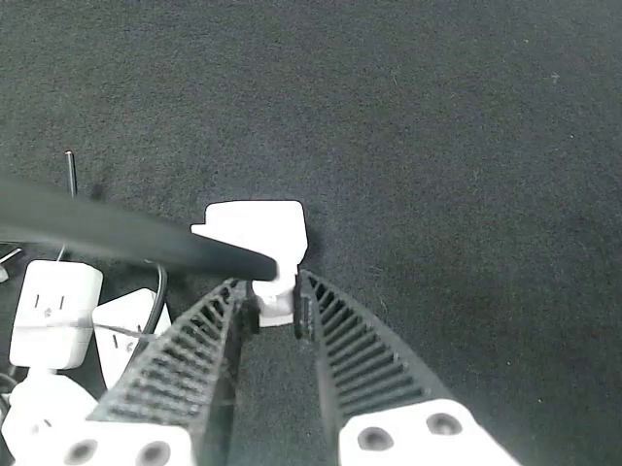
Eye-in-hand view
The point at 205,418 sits 8 centimeters from the camera.
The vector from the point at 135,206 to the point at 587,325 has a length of 24 centimeters.
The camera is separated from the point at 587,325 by 21 centimeters.
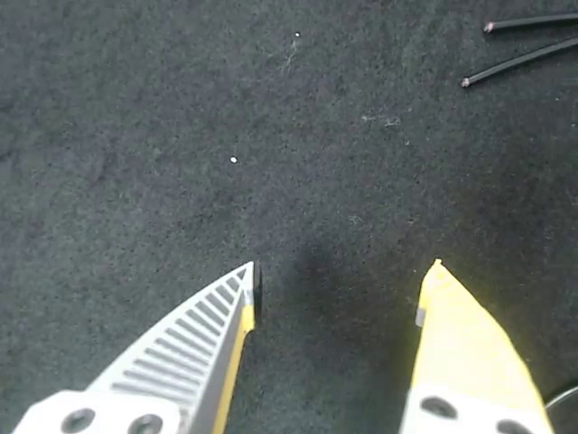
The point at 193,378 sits 8 centimeters from the camera.
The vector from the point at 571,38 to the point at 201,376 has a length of 17 centimeters.
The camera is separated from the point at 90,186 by 15 centimeters.
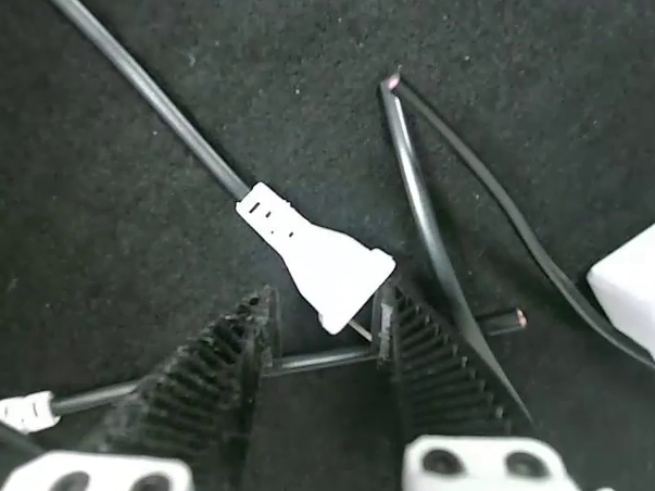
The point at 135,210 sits 12 centimeters from the camera.
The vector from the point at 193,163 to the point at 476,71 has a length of 7 centimeters.
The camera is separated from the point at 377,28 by 11 centimeters.
